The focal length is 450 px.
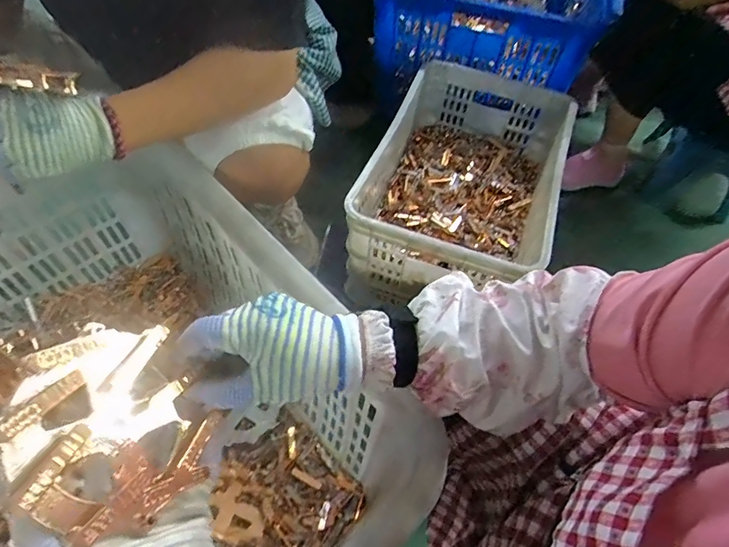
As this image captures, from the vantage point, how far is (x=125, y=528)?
29.3 cm

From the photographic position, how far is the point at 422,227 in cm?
93.5

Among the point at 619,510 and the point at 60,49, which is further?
the point at 60,49

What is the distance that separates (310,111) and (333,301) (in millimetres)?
378

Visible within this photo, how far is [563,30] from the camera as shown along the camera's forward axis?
884 mm

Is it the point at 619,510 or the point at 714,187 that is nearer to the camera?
the point at 619,510

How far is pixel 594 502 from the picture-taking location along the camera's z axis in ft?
0.897

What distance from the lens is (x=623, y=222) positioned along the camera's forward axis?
43.26 inches

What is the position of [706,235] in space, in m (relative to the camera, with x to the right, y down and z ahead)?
(0.831, -0.093, 1.097)

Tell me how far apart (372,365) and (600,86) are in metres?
1.057

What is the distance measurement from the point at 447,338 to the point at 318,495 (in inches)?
20.71

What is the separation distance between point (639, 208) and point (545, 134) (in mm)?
290

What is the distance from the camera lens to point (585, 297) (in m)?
0.354

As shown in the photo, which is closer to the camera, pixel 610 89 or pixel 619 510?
pixel 619 510

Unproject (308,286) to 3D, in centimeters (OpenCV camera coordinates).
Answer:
(-6.8, 1.5, 54.6)

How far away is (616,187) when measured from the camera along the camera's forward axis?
1.025m

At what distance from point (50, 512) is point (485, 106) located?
1036 mm

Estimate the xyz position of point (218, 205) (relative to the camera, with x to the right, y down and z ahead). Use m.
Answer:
(-0.203, -0.095, 0.627)

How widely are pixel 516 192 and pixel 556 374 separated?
0.691 m

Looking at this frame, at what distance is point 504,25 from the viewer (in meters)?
0.968

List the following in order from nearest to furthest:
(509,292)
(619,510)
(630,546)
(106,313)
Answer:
(630,546) < (619,510) < (509,292) < (106,313)

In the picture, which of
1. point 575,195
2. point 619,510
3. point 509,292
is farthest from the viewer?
point 575,195

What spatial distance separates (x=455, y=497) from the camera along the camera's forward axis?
54.0cm
